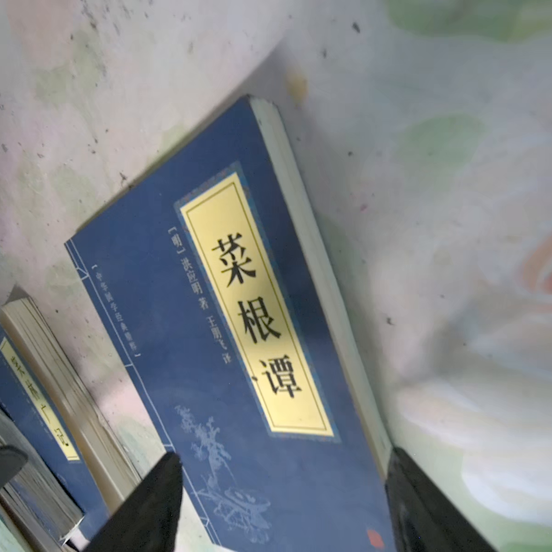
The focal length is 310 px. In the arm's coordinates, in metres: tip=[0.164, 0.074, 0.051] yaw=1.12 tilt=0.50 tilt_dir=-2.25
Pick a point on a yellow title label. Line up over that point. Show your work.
Yellow title label: pixel (221, 225)
Going straight down, the gripper lands at: (304, 417)
Gap right in the image: about -0.032 m
Gap up in the image: about 0.062 m
Image right, in the arm's axes = (cos(yaw), sin(yaw)) = (cos(1.12), sin(1.12)) = (0.436, 0.900)
Image up, in the arm's axes = (-sin(yaw), cos(yaw)) = (-0.900, 0.436)
Move = gap right * image right + gap up * image up = -0.032 * (0.436, 0.900) + 0.062 * (-0.900, 0.436) = (-0.070, -0.002) m
Goal = tip + move = (0.164, 0.074) + (-0.070, -0.002) = (0.094, 0.072) m
Length of the move = sqrt((-0.070)^2 + (-0.002)^2) = 0.070 m
Lined up already (within 0.02 m)? 0.070 >= 0.02, so no
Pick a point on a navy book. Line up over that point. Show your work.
Navy book: pixel (0, 369)
Going straight down, the gripper lands at: (304, 417)
Gap right in the image: about -0.250 m
Gap up in the image: about -0.058 m (measured parallel to the ground, though from here the point appears above the landing spot)
Image right, in the arm's axes = (cos(yaw), sin(yaw)) = (cos(1.12), sin(1.12)) = (0.436, 0.900)
Image up, in the arm's axes = (-sin(yaw), cos(yaw)) = (-0.900, 0.436)
Move = gap right * image right + gap up * image up = -0.250 * (0.436, 0.900) + (-0.058) * (-0.900, 0.436) = (-0.057, -0.250) m
Goal = tip + move = (0.164, 0.074) + (-0.057, -0.250) = (0.107, -0.176) m
Length of the move = sqrt((-0.057)^2 + (-0.250)^2) = 0.256 m
Lined up already (within 0.02 m)? 0.256 >= 0.02, so no
